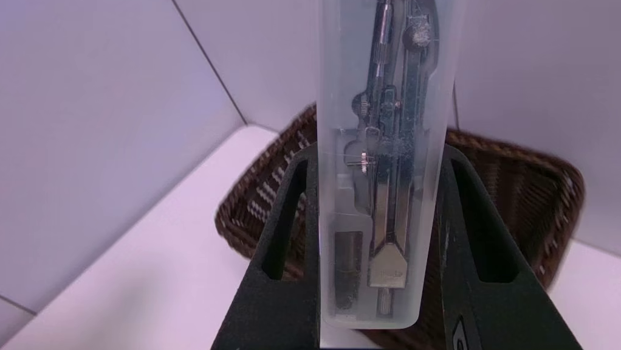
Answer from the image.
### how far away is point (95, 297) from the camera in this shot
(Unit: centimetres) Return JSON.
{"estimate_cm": 51.9}

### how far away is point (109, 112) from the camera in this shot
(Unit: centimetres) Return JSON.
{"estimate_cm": 53.9}

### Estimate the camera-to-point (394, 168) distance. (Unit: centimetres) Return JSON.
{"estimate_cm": 11.2}

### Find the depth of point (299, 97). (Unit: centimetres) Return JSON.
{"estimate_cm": 51.0}

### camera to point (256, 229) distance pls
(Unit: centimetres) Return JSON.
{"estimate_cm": 42.6}

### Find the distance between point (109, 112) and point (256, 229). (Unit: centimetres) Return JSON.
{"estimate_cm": 27.4}

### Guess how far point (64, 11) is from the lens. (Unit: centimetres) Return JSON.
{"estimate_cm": 46.8}

